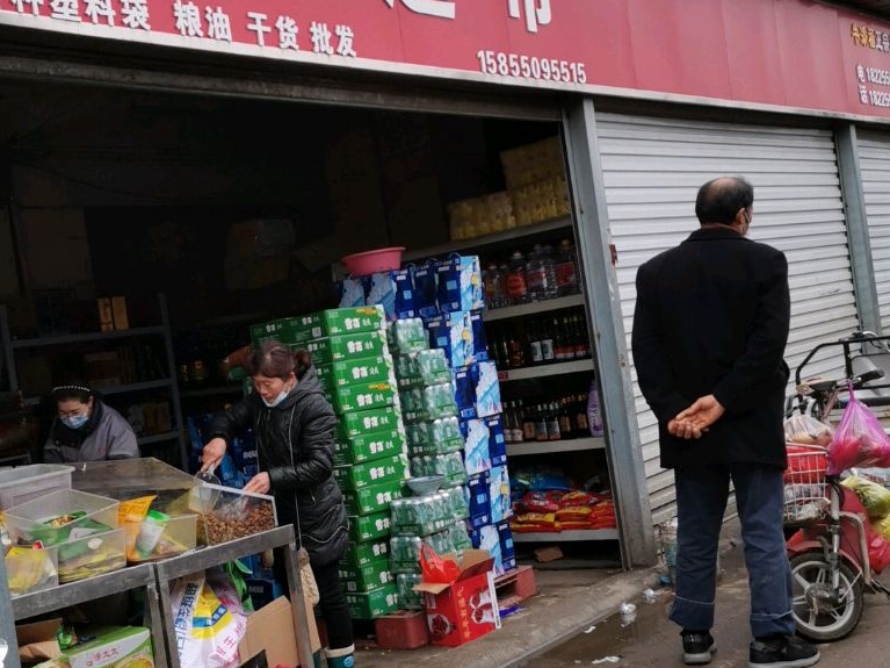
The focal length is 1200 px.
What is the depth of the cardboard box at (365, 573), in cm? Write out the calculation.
Opposite edges: (343, 574), (393, 574)
Physical span ~ 29.2 cm
Apparent span = 393 - 343 = 50 px
Depth = focal length * physical span / apparent span = 1200 * 29.2 / 50 = 700.8 cm
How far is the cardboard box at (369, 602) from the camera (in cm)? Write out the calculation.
Opposite edges: (346, 597), (397, 597)
Physical span ~ 30.0 cm
Apparent span = 397 - 346 = 51 px
Depth = focal length * physical span / apparent span = 1200 * 30.0 / 51 = 705.9 cm
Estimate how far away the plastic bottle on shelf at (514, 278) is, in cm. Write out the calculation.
Opposite edges: (514, 252), (517, 304)
Physical span ~ 36.9 cm
Apparent span = sqrt((517 - 514)**2 + (304 - 252)**2) = 52 px
Depth = focal length * physical span / apparent span = 1200 * 36.9 / 52 = 851.5 cm
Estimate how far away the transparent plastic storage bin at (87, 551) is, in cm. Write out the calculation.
Opposite edges: (56, 555), (126, 555)
Physical span ~ 30.1 cm
Apparent span = 126 - 56 = 70 px
Depth = focal length * physical span / apparent span = 1200 * 30.1 / 70 = 516.0 cm
